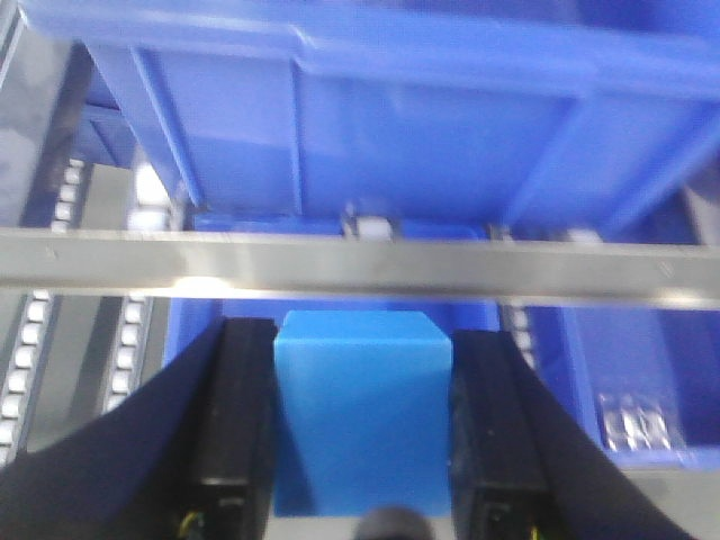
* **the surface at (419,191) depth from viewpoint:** 35.5 cm.
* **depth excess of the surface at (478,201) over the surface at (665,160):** 5.1 cm.
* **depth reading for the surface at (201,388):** 8.8 cm.
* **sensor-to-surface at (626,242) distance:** 39.8 cm.
